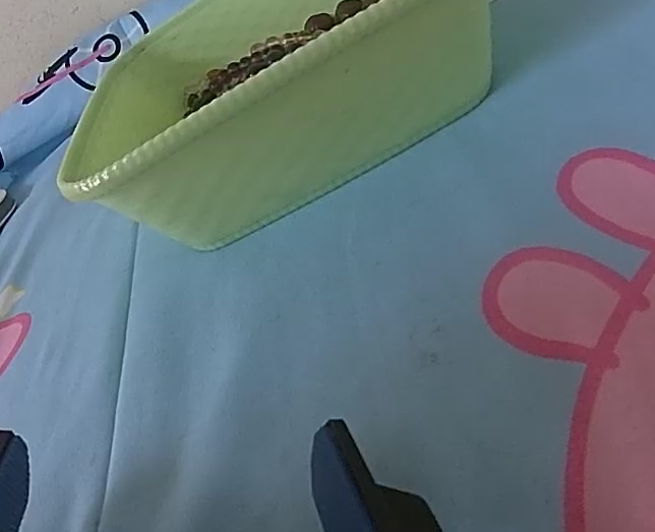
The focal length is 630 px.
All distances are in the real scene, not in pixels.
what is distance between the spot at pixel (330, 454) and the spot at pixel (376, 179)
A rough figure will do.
119 mm.
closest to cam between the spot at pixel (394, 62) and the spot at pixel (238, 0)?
The spot at pixel (394, 62).
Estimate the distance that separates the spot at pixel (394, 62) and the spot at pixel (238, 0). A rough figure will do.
165 mm.
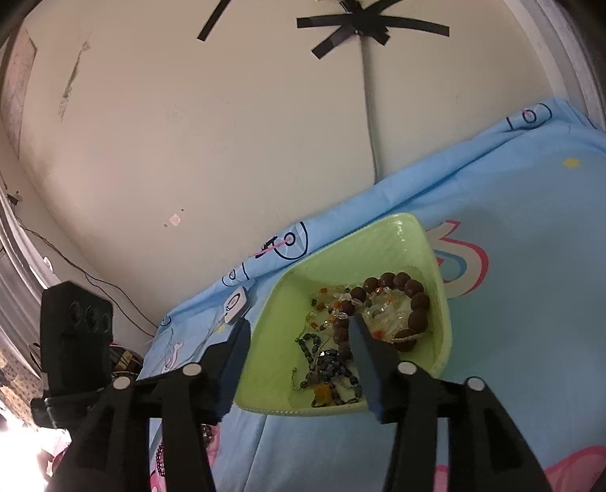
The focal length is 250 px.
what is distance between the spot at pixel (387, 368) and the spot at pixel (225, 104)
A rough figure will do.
394 mm.
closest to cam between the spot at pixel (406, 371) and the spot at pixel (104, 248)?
The spot at pixel (406, 371).
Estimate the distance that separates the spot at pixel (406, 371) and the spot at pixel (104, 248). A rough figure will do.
872 mm.
